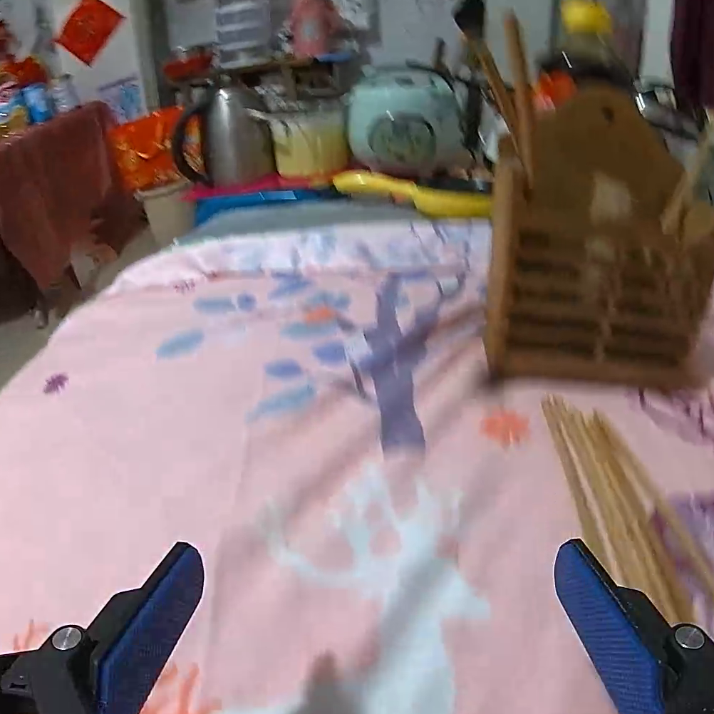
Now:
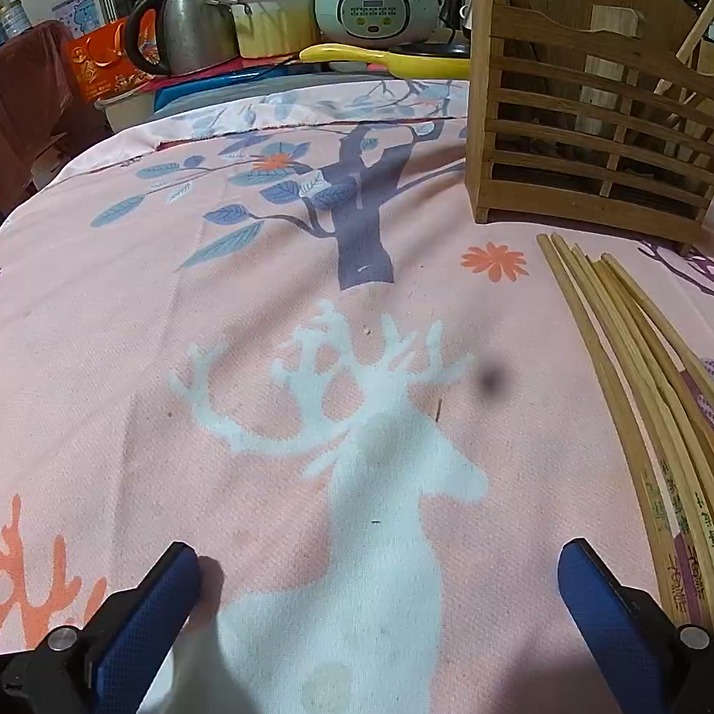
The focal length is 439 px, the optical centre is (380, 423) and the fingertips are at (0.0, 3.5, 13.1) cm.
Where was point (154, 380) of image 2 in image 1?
[237, 521]
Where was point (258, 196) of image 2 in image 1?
[309, 353]
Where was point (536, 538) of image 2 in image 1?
[526, 646]
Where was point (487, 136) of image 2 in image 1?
[503, 319]
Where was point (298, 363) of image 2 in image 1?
[351, 514]
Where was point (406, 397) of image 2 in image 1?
[433, 543]
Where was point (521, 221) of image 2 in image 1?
[529, 385]
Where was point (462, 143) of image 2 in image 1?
[481, 303]
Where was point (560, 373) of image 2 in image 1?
[550, 522]
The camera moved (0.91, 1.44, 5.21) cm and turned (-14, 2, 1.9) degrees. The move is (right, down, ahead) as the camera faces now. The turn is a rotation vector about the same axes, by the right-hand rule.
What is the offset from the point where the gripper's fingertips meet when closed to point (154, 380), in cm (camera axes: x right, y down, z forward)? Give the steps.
In image 1: (237, 521)
Lens distortion: too large to triangulate
Depth ≈ 14.6 cm
Right of the camera ≈ -8.3 cm
Down from the camera ≈ -1.6 cm
Offset = (right, down, depth) − fingertips = (-8.3, -1.6, 14.6) − (0.0, 3.5, 13.1) = (-8.3, -5.1, 1.5) cm
If I closed now, would that point be between the fingertips? no
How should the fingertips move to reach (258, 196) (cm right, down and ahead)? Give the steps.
In image 1: (309, 353)
Lens distortion: too large to triangulate
Depth ≈ 21.9 cm
Right of the camera ≈ -7.0 cm
Down from the camera ≈ -12.9 cm
Offset = (right, down, depth) − fingertips = (-7.0, -12.9, 21.9) − (0.0, 3.5, 13.1) = (-7.0, -16.4, 8.8) cm
If I closed now, would that point be between the fingertips? no
